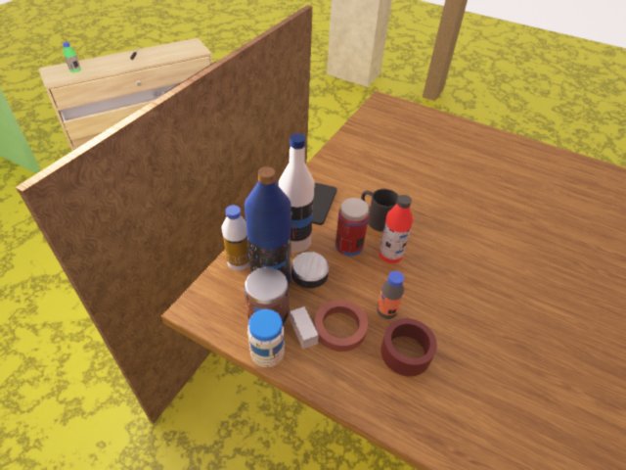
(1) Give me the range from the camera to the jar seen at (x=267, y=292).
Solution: roughly 0.875 m
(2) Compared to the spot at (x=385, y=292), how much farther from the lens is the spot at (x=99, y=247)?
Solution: roughly 0.190 m
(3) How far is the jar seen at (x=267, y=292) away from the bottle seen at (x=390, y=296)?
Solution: roughly 0.247 m
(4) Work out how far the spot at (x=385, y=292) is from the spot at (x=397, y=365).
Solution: roughly 0.143 m
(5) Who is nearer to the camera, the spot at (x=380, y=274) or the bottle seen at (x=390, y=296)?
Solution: the bottle seen at (x=390, y=296)
